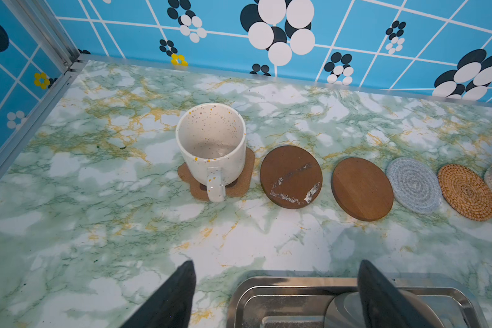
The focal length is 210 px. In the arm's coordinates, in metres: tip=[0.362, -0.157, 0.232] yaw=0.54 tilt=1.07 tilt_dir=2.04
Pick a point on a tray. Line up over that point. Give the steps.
Tray: at (277, 307)
Going straight down, the gripper lands at: (249, 293)
Gap right in the picture ≈ 0.037 m
Gap up in the picture ≈ -0.014 m
Picture right, in the arm's axes = (cos(yaw), sin(yaw)) = (cos(0.54), sin(0.54)) = (0.858, 0.514)
Picture up, in the arm's axes = (-sin(yaw), cos(yaw)) = (-0.514, 0.858)
Move = gap right * picture right + gap up * picture up = 0.037 * (0.858, 0.514) + (-0.014) * (-0.514, 0.858) = (0.039, 0.007) m
Target = tip + move = (0.362, -0.157) + (0.039, 0.007) = (0.401, -0.150) m
Length of the move = sqrt(0.039^2 + 0.007^2) = 0.040 m
Already lined up (within 0.02 m)? 0.040 >= 0.02, so no
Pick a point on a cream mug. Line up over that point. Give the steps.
Cream mug: at (211, 126)
Going straight down, the gripper lands at: (249, 293)
Gap right in the picture ≈ -0.076 m
Gap up in the picture ≈ 0.206 m
Picture right, in the arm's axes = (cos(yaw), sin(yaw)) = (cos(0.54), sin(0.54)) = (0.858, 0.514)
Picture up, in the arm's axes = (-sin(yaw), cos(yaw)) = (-0.514, 0.858)
Move = gap right * picture right + gap up * picture up = -0.076 * (0.858, 0.514) + 0.206 * (-0.514, 0.858) = (-0.171, 0.138) m
Target = tip + move = (0.362, -0.157) + (-0.171, 0.138) = (0.191, -0.019) m
Length of the move = sqrt((-0.171)^2 + 0.138^2) = 0.220 m
Already lined up (within 0.02 m)? 0.220 >= 0.02, so no
